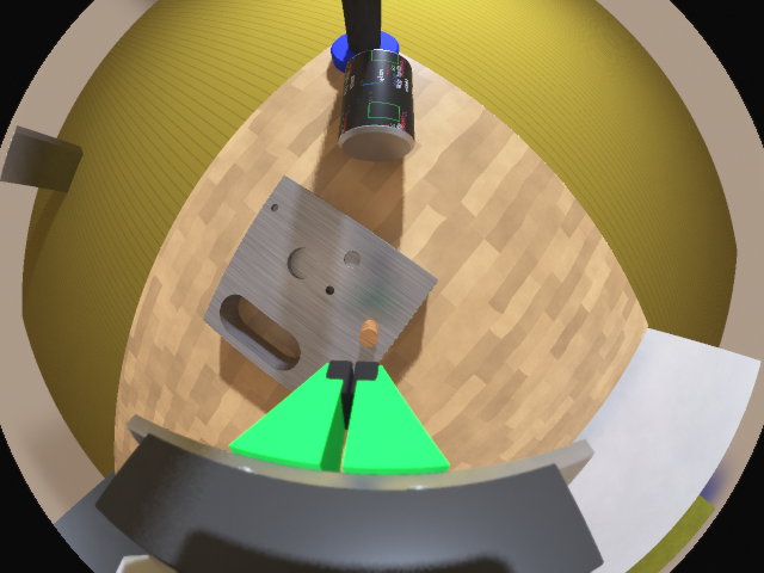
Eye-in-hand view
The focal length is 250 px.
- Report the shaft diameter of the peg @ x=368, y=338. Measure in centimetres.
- ~1.5 centimeters
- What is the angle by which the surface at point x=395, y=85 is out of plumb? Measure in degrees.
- ~62 degrees
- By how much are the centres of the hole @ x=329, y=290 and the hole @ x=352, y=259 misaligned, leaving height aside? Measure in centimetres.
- ~3.5 centimeters
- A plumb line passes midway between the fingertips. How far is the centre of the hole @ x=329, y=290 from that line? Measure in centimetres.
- ~4.0 centimeters
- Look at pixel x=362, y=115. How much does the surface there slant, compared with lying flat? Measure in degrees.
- ~20 degrees
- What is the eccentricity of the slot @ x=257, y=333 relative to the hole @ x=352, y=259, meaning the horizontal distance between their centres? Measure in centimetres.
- ~12.1 centimeters
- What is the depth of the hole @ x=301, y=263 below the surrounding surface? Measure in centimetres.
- ~0.9 centimeters
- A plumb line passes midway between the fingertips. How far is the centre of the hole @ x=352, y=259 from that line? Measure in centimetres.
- ~5.0 centimeters
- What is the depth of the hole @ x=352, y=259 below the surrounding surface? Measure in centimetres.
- ~0.5 centimeters
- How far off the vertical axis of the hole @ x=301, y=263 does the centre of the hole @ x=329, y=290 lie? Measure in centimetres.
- ~3.6 centimeters
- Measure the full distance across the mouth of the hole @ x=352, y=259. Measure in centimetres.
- ~1.5 centimeters
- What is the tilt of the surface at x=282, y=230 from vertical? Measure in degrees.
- ~90 degrees
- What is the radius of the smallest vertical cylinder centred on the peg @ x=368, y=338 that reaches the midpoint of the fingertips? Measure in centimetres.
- ~1.5 centimeters
